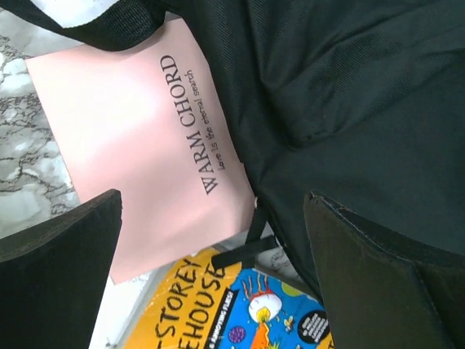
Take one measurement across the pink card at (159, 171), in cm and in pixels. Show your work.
Actual size ≈ 14.5 cm
Opposite edges: (112, 52), (191, 253)
Apparent size = √((191 − 112)² + (253 − 52)²) = 216 px
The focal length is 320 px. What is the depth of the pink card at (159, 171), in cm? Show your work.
Depth = focal length × actual size / apparent size = 320 × 14.5 / 216 = 21.5 cm
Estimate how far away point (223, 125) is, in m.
0.222
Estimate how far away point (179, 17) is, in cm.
21.5
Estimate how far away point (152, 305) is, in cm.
23.8
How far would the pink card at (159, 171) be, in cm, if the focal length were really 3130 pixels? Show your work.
Depth = focal length × actual size / apparent size = 3130 × 14.5 / 216 = 210.1 cm
